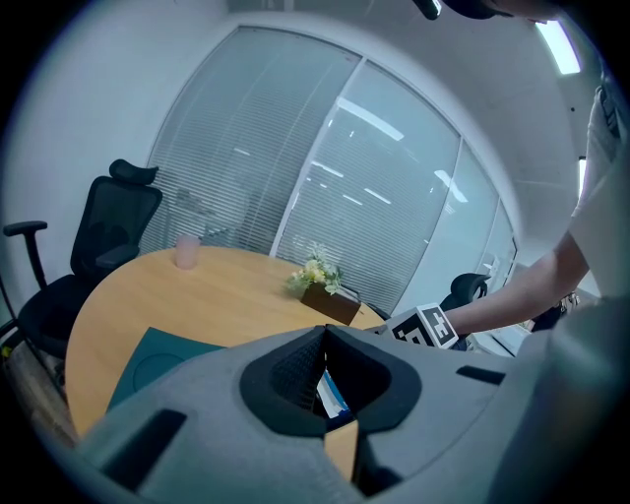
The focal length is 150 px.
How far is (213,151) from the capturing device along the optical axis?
670 mm

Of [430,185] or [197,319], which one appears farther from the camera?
[430,185]

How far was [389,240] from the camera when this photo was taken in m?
0.989

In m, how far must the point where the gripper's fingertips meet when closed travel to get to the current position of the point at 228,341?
0.277

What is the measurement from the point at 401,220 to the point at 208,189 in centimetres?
127.0

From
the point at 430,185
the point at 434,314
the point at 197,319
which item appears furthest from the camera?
the point at 430,185

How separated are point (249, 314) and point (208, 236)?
70.7 cm

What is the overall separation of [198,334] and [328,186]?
87.6 cm

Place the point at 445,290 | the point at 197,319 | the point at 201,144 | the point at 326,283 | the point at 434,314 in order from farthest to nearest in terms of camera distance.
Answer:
the point at 445,290
the point at 201,144
the point at 326,283
the point at 197,319
the point at 434,314

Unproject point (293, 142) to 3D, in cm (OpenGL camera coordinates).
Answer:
(-14.0, 64.1, -74.2)

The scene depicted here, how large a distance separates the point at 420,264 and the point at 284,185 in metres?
1.181

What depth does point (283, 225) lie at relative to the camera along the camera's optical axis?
2.747ft

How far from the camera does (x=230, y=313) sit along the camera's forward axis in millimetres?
331

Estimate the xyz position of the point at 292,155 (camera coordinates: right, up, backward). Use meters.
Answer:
(-0.144, 0.563, -0.762)

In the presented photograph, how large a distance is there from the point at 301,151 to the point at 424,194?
930 millimetres

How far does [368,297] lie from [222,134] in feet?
4.861

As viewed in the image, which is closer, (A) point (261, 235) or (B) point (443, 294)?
(A) point (261, 235)

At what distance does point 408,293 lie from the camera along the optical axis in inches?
45.05

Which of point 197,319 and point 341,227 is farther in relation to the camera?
point 341,227

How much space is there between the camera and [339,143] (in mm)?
773

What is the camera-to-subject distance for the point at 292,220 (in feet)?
2.805

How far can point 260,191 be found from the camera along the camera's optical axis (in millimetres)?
786

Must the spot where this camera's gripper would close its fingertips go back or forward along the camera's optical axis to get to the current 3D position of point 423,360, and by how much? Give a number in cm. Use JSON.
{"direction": "back", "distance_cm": 6.0}

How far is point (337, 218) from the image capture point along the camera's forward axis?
2.925 feet

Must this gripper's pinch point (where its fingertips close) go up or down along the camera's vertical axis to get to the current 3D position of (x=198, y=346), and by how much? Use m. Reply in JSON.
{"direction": "down", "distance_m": 0.083}

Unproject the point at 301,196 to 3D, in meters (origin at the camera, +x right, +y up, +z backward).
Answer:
(-0.094, 0.326, -0.827)

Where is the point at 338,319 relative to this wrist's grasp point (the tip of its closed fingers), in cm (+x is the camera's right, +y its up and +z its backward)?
(6.4, -18.5, -39.0)
